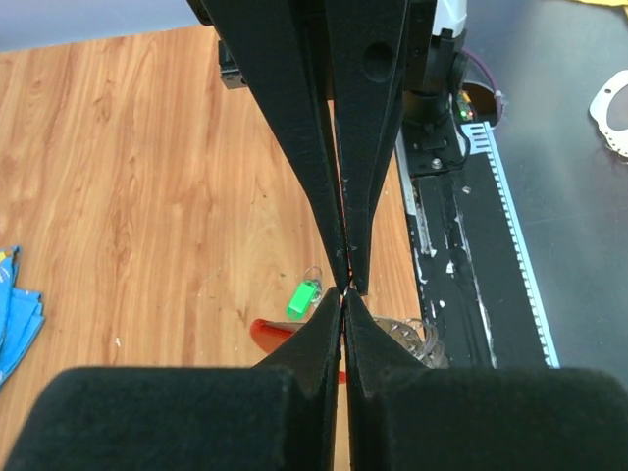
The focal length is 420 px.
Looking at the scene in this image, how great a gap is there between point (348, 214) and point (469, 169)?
1.473 ft

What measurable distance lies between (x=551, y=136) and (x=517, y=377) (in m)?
0.60

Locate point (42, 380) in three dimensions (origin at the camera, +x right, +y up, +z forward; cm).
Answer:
(-31.0, -16.6, 50.3)

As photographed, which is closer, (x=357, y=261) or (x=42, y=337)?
(x=357, y=261)

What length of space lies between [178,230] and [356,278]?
0.46m

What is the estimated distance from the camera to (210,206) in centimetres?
56.7

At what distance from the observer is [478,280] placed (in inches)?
18.44

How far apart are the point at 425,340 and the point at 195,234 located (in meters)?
0.31

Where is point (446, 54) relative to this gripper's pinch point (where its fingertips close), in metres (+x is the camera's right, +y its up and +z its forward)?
(0.131, 0.211, 0.290)

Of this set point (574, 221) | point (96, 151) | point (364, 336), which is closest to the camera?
point (364, 336)

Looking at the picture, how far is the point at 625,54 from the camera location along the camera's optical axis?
570 mm

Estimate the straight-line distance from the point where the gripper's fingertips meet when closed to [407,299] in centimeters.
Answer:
34.4

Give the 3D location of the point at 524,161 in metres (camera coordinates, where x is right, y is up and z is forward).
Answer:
(0.270, 0.095, 0.524)

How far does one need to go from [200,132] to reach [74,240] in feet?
0.73

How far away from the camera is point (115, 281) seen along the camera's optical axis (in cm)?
54.2

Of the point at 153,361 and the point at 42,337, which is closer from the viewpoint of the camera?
the point at 153,361

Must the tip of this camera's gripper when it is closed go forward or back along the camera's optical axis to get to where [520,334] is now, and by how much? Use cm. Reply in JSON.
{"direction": "forward", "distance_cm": 28.9}

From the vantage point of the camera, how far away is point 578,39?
594mm

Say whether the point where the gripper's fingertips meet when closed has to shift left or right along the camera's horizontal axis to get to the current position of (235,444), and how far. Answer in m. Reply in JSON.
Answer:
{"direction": "left", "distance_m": 0.016}

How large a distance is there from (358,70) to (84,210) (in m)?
0.59

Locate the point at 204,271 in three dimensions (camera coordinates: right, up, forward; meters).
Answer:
(-0.133, -0.044, 0.529)

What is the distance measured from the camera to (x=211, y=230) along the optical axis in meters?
0.55

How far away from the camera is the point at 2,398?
50.1cm

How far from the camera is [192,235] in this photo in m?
0.55

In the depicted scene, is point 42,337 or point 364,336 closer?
point 364,336

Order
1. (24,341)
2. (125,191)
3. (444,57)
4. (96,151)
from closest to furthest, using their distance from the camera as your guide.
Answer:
(444,57) → (24,341) → (125,191) → (96,151)

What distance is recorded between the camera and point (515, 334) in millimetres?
439
